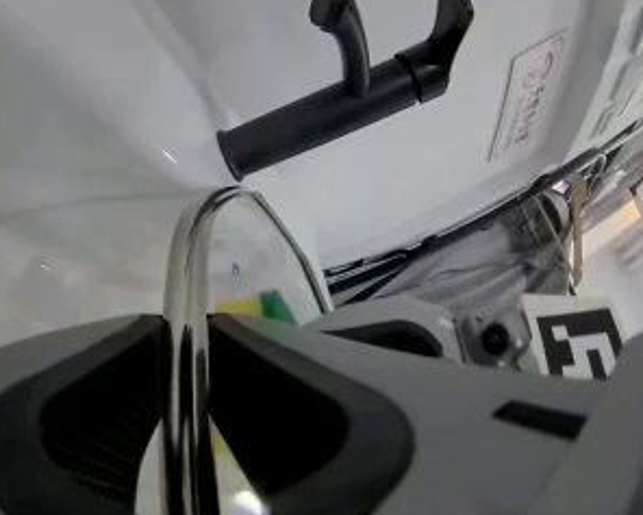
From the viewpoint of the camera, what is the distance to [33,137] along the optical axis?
0.093 meters

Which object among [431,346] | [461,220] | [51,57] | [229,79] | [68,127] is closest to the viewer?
[51,57]

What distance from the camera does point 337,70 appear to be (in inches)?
12.59

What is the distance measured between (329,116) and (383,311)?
0.142 m

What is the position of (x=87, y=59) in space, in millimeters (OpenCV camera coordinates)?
(-100, -86, 101)

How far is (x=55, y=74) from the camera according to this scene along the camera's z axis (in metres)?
0.085

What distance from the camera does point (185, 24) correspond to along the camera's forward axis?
7.99 inches

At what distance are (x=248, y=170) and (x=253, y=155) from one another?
1.6cm

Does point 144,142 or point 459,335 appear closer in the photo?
point 144,142

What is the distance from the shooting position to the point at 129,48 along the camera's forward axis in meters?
0.132

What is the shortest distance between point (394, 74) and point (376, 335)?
18.0cm

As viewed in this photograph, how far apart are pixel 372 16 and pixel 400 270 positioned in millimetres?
678

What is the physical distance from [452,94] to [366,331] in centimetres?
36.6

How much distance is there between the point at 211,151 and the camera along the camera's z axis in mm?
227

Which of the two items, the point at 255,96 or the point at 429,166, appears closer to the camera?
the point at 255,96

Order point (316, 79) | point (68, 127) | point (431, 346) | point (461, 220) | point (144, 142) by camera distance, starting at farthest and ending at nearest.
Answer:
point (461, 220), point (316, 79), point (431, 346), point (144, 142), point (68, 127)

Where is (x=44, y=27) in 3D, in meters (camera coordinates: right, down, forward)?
(-0.102, -0.086, 0.073)

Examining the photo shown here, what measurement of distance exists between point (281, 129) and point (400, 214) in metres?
0.483

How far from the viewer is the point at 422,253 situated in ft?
2.764

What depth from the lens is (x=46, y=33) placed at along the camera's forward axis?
0.074m

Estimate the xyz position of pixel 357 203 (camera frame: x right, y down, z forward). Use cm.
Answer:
(6.3, -9.0, 58.7)

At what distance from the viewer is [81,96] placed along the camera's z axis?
0.332 ft
